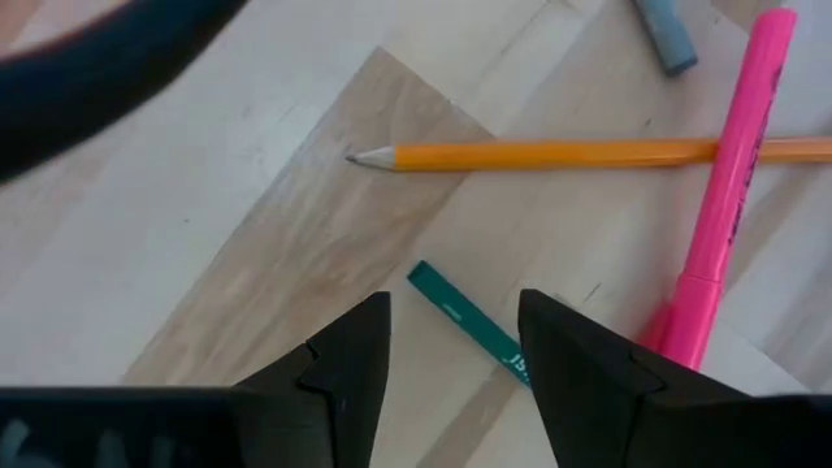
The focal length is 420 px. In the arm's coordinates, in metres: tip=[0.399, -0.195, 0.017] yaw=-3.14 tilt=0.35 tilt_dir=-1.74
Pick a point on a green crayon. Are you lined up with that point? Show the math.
Green crayon: at (468, 326)
Going straight down, the gripper lands at: (449, 302)
Error right in the picture ≈ 0.005 m
Error up in the picture ≈ -0.007 m
Picture right, in the arm's axes = (cos(yaw), sin(yaw)) = (cos(-3.14), sin(-3.14)) = (-1.000, -0.002)
Picture up, in the arm's axes = (-sin(yaw), cos(yaw)) = (0.002, -1.000)
Move = error right × picture right + error up × picture up = 0.005 × (-1.000, -0.002) + (-0.007) × (0.002, -1.000) = (-0.005, 0.007) m
Target = tip + move = (0.399, -0.195) + (-0.005, 0.007) = (0.394, -0.188) m
Length of the move = √((-0.005)² + 0.007²) = 0.009 m
Lined up (within 0.02 m)? 0.009 < 0.02, so yes
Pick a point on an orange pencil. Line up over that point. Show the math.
Orange pencil: at (572, 155)
Going straight down, the gripper lands at: (449, 302)
Error right in the picture ≈ 0.036 m
Error up in the picture ≈ 0.044 m
Picture right, in the arm's axes = (cos(yaw), sin(yaw)) = (cos(-3.14), sin(-3.14)) = (-1.000, -0.002)
Picture up, in the arm's axes = (-sin(yaw), cos(yaw)) = (0.002, -1.000)
Move = error right × picture right + error up × picture up = 0.036 × (-1.000, -0.002) + 0.044 × (0.002, -1.000) = (-0.036, -0.044) m
Target = tip + move = (0.399, -0.195) + (-0.036, -0.044) = (0.363, -0.239) m
Length of the move = √((-0.036)² + (-0.044)²) = 0.057 m
Lined up to begin with (within 0.02 m)? 0.057 ≥ 0.02, so no
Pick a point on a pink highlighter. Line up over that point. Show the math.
Pink highlighter: at (722, 195)
Going straight down, the gripper lands at: (449, 302)
Error right in the picture ≈ 0.074 m
Error up in the picture ≈ 0.032 m
Picture right, in the arm's axes = (cos(yaw), sin(yaw)) = (cos(-3.14), sin(-3.14)) = (-1.000, -0.002)
Picture up, in the arm's axes = (-sin(yaw), cos(yaw)) = (0.002, -1.000)
Move = error right × picture right + error up × picture up = 0.074 × (-1.000, -0.002) + 0.032 × (0.002, -1.000) = (-0.074, -0.032) m
Target = tip + move = (0.399, -0.195) + (-0.074, -0.032) = (0.325, -0.227) m
Length of the move = √((-0.074)² + (-0.032)²) = 0.081 m
Lined up to begin with (within 0.02 m)? 0.081 ≥ 0.02, so no
